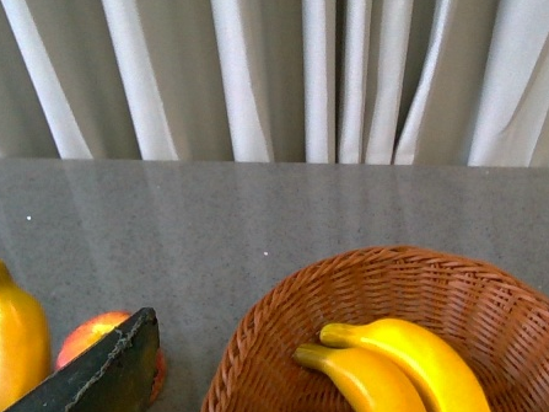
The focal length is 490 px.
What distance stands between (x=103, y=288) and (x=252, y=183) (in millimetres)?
227

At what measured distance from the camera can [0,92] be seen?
718mm

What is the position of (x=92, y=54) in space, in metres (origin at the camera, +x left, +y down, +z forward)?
(0.235, -0.197, 0.664)

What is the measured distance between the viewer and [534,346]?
319mm

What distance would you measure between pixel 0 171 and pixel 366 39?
1.690 ft

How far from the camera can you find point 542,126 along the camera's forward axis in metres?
0.56

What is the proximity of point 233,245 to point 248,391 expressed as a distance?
23.1 cm

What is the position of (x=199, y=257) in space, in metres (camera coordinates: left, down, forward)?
(0.075, 0.052, 0.505)

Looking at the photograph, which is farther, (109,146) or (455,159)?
(109,146)

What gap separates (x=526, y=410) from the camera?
311mm

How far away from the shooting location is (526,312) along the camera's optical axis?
327mm

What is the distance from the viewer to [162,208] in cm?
59.0

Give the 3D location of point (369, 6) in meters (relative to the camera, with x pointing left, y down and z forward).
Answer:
(-0.103, -0.215, 0.524)

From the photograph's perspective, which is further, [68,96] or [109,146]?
[109,146]

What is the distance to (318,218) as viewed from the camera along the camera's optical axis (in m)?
0.55

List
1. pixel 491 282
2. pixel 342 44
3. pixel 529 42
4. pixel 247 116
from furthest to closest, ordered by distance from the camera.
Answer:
pixel 247 116, pixel 342 44, pixel 529 42, pixel 491 282

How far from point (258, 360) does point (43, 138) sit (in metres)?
0.57

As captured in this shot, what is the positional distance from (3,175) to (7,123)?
9.6 cm

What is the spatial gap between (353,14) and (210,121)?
0.25 m

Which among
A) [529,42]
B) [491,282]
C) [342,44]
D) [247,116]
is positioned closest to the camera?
[491,282]

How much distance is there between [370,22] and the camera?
0.54 m

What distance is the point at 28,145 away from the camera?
768mm
